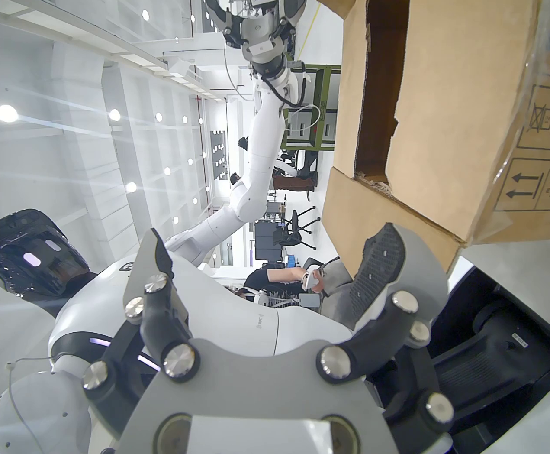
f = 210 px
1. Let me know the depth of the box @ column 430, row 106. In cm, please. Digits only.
15.2
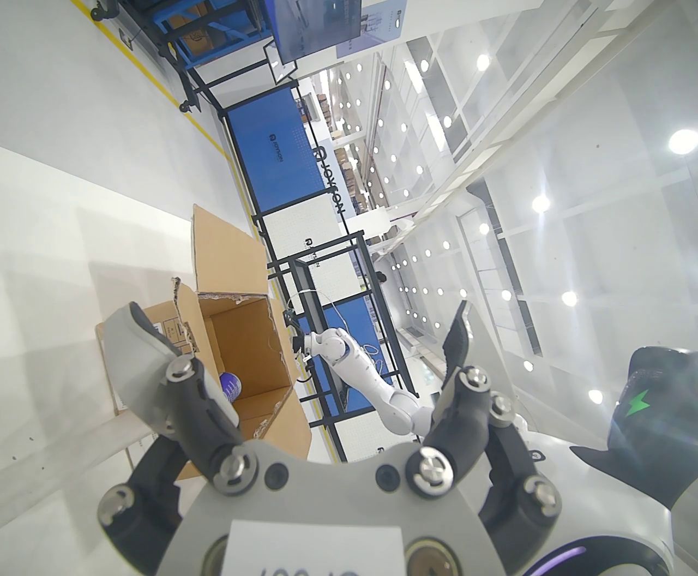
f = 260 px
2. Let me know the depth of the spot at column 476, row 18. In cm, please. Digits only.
301.4
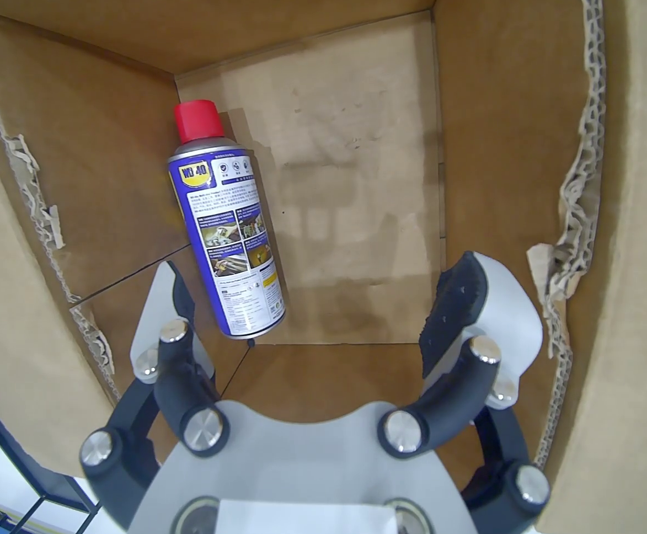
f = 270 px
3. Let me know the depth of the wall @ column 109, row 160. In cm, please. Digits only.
15.3
